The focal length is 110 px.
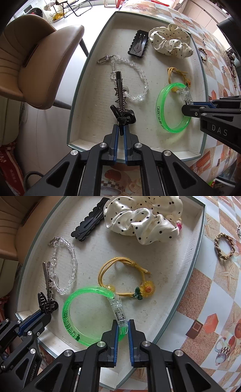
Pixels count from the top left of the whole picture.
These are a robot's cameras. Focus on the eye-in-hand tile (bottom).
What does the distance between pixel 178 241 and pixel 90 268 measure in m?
0.12

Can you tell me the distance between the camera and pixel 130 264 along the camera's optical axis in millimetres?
118

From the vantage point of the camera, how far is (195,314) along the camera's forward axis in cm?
11.8

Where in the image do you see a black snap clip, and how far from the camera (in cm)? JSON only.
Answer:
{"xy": [88, 223], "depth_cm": 12.4}

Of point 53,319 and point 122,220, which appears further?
point 53,319

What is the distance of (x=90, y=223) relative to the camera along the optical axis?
123 millimetres

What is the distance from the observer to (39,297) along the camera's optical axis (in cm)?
12.6

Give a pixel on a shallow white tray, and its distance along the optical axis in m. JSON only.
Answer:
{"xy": [193, 250], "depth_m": 0.091}

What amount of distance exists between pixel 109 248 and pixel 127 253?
2.4cm

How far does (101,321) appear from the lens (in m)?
0.13

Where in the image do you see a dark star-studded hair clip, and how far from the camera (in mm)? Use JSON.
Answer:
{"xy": [46, 281], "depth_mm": 127}

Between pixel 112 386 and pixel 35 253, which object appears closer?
pixel 112 386

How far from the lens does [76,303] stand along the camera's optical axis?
136mm

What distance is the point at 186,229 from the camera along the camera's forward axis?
0.367 ft

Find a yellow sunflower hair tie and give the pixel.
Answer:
(125, 278)

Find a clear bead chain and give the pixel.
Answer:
(67, 267)

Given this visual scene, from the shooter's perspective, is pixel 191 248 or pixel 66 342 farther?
pixel 66 342

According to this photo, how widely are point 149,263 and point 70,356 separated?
0.12 meters

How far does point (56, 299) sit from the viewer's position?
0.460 ft

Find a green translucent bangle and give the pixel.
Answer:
(76, 316)

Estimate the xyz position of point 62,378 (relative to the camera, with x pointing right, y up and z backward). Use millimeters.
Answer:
(-33, -47, -40)

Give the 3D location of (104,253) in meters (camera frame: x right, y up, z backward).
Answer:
(-0.020, 0.050, -0.127)

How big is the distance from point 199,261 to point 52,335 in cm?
25.3
